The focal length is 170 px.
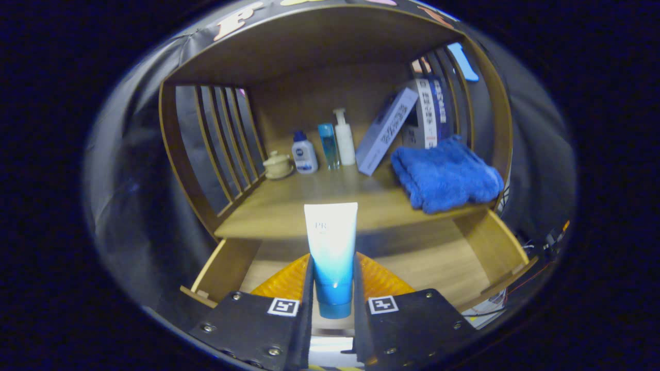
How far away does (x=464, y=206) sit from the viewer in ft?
0.669

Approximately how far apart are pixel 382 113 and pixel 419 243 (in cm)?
37.4

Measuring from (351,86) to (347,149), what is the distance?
228mm

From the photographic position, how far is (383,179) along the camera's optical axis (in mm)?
366

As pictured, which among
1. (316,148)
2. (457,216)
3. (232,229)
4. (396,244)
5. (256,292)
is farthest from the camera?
(316,148)

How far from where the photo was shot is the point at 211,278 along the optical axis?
0.210m

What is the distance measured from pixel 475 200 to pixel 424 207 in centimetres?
8.6

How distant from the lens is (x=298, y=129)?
0.490m

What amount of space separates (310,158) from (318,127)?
0.102 meters

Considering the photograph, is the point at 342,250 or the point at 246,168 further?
the point at 246,168

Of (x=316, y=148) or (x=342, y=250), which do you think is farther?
(x=316, y=148)

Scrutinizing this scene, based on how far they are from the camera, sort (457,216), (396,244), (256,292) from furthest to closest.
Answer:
(396,244), (457,216), (256,292)

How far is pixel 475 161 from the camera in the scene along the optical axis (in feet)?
0.724

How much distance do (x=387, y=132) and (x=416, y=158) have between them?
0.094 meters

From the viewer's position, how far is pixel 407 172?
0.270 metres

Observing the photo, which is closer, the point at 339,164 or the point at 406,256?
the point at 406,256

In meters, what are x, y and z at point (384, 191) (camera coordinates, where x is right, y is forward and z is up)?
(0.099, 0.317, 0.001)

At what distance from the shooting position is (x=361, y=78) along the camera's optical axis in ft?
1.265

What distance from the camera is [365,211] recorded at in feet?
0.901

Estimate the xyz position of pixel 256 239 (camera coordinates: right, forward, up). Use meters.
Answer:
(-0.133, 0.259, -0.094)

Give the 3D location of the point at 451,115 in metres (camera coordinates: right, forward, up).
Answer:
(0.257, 0.260, 0.192)

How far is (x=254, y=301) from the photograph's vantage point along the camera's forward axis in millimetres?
61

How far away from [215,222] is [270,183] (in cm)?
21.8
